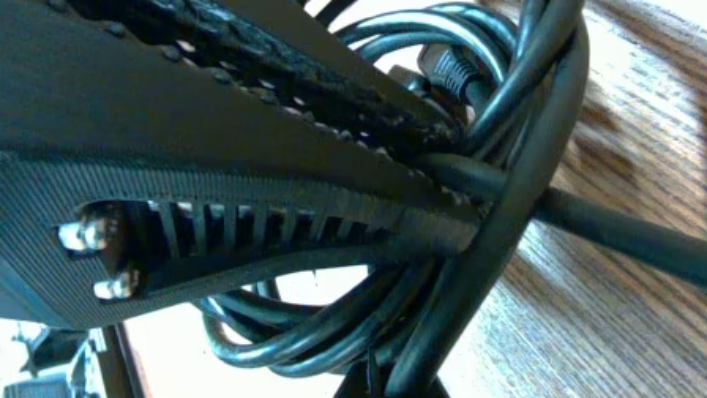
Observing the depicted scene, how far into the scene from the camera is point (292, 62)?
7.8cm

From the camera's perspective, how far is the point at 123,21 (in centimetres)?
7.6

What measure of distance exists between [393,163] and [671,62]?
0.074m

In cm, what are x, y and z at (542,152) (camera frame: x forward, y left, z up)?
(8.0, -3.0, 0.7)

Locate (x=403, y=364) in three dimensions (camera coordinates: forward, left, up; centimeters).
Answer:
(8.1, -0.8, -2.6)

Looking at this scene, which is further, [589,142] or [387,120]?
[589,142]

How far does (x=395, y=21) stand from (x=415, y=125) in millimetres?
64

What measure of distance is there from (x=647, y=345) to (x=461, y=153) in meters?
0.066

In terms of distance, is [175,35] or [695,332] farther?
[695,332]

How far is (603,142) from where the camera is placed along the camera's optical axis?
12.0 cm

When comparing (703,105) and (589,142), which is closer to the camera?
(703,105)

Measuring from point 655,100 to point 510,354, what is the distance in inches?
3.05

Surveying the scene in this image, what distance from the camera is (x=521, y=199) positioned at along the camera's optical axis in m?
0.079

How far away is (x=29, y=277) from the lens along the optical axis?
0.243 ft

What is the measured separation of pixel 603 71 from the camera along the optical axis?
120mm

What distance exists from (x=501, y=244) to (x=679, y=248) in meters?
0.025

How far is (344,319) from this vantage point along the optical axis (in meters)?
0.109

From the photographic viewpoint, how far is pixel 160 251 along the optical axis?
92 millimetres

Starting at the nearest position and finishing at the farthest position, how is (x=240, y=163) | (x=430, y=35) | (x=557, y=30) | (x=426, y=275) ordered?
(x=240, y=163) → (x=557, y=30) → (x=426, y=275) → (x=430, y=35)

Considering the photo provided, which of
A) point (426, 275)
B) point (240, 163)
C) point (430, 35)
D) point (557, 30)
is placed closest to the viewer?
point (240, 163)

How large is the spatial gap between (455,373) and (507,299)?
3.3 centimetres

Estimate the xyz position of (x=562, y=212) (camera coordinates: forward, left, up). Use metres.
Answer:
(0.077, -0.033, -0.002)

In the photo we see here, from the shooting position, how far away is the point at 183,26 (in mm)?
75
